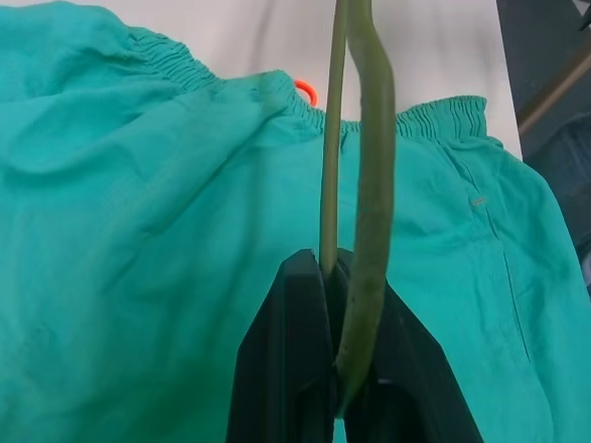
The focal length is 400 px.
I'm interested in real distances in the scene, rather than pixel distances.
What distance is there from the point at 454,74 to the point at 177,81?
0.214 metres

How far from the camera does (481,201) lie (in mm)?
228

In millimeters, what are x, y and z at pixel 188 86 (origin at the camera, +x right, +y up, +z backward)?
(-59, 75, -219)

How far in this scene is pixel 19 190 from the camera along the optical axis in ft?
0.538

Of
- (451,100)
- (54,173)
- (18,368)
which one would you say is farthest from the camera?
(451,100)

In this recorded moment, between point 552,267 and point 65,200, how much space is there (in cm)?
23.7

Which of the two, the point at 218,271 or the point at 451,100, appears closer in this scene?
the point at 218,271

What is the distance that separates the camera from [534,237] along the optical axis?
0.219 m

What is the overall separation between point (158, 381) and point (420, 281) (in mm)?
126

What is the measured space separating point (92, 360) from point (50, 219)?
61 mm

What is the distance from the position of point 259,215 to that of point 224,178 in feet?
0.078

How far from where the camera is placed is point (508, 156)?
0.236 m

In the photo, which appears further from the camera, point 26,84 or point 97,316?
point 26,84

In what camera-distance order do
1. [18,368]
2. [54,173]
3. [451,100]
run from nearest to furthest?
[18,368]
[54,173]
[451,100]

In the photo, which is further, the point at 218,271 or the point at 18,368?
the point at 218,271

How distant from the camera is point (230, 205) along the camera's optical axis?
184 mm

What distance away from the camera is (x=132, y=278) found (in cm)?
15.5

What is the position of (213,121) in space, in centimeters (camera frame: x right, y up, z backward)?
(-4.0, 4.9, -19.2)

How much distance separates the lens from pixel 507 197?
23.1 cm

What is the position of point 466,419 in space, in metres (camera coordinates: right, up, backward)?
(0.025, -0.029, -0.056)

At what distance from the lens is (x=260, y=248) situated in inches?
7.13

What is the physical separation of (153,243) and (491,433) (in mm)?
163

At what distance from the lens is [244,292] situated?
170 millimetres
